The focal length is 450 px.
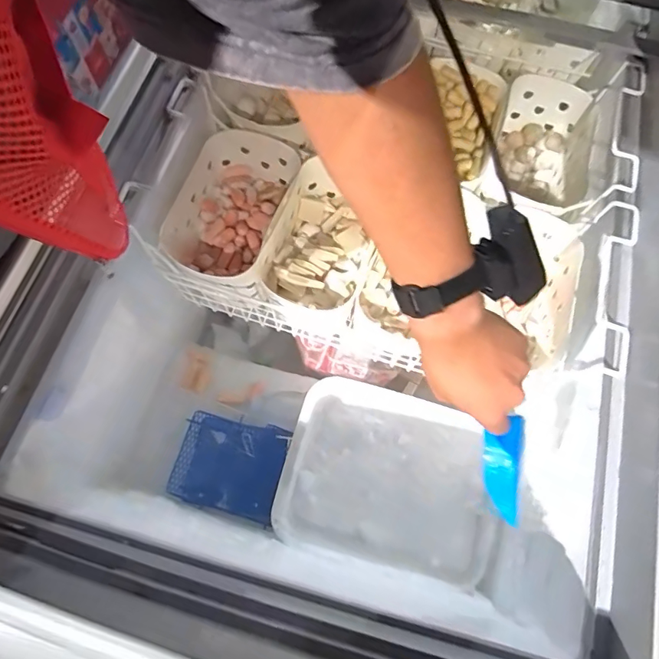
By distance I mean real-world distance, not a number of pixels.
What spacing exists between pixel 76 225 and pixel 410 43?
1.056 ft

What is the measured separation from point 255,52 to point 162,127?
1.633ft

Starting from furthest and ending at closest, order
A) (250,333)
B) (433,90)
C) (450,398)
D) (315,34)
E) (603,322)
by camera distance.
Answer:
(250,333), (603,322), (450,398), (433,90), (315,34)

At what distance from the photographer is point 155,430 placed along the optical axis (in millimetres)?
806

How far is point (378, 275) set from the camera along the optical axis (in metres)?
0.727

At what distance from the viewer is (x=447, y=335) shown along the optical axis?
0.336m

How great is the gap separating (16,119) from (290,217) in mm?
499

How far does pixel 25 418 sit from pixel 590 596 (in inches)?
25.99

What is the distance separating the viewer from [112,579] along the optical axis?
42.4 centimetres

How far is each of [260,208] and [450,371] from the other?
527 millimetres

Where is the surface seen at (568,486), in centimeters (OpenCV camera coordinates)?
(33.9, 22.4, 64.8)

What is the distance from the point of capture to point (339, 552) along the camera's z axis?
70.3 centimetres

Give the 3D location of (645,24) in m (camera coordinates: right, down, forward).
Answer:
(0.541, -0.523, 0.773)

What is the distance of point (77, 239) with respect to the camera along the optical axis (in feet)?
1.321

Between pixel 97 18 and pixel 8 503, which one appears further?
pixel 97 18

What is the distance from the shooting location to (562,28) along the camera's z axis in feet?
2.243

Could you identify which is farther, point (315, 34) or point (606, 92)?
point (606, 92)

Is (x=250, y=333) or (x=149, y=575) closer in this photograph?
(x=149, y=575)

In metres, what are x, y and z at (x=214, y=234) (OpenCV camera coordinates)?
(-0.193, -0.160, 0.761)

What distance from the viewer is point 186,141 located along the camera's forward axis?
27.33 inches

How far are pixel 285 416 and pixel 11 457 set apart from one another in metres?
0.426

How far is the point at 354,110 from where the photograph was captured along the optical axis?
0.230m

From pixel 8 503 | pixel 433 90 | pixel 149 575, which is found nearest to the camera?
pixel 433 90
